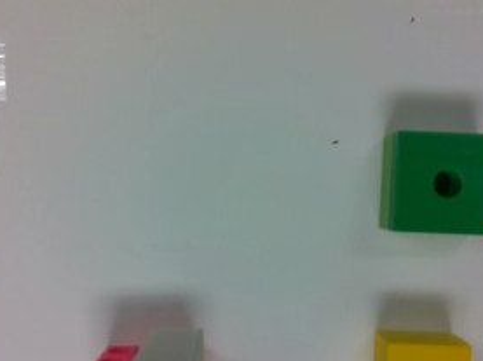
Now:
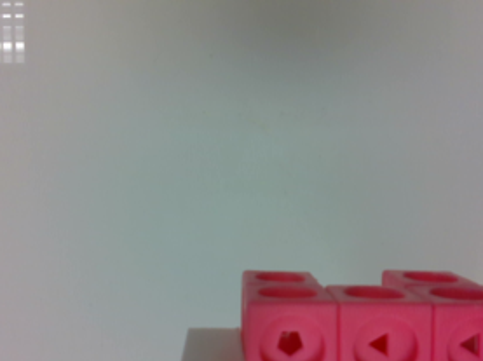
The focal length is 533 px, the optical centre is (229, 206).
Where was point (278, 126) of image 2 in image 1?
[149, 255]
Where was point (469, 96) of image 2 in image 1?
[303, 229]
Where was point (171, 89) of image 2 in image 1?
[61, 228]
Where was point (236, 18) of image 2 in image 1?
[112, 170]
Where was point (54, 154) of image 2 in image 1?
out of view
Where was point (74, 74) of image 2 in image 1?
out of view
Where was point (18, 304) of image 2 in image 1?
out of view
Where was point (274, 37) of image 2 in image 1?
[144, 185]
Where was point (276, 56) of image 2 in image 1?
[146, 200]
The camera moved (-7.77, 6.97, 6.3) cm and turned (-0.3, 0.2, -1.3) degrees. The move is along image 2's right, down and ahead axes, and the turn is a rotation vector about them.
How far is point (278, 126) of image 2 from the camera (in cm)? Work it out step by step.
Same point in image 1: (149, 255)
Lens distortion: small
Corrected for the turn = (149, 255) rotated by (0.3, -0.2, 1.3) degrees = (146, 250)
Disparity in x = 146 - 278 = -132 px
Pixels from centre = 146 - 229 = -83 px
Depth = (focal length * move right - pixels from centre * move ahead) / disparity = (533 * (-7.77) - (-83) * 6.3) / (-132) = (-4141.41 - (-522.9)) / (-132) = -3618.51 / (-132) = 27.4 cm
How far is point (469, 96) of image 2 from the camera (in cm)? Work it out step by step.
Same point in image 1: (303, 229)
Lens distortion: small
Corrected for the turn = (303, 229) rotated by (0.3, -0.2, 1.3) degrees = (301, 228)
Disparity in x = 301 - 469 = -168 px
Pixels from centre = 301 - 229 = 72 px
Depth = (focal length * move right - pixels from centre * move ahead) / disparity = (533 * (-7.77) - 72 * 6.3) / (-168) = (-4141.41 - 453.6) / (-168) = -4595.01 / (-168) = 27.4 cm
